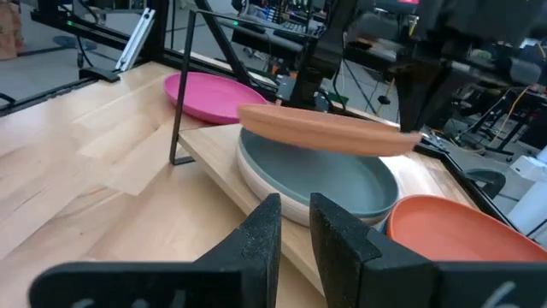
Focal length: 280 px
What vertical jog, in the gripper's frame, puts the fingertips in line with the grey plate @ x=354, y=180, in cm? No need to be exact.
down by 8

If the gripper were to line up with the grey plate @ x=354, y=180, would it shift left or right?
right

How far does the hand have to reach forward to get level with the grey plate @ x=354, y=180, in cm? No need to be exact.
18

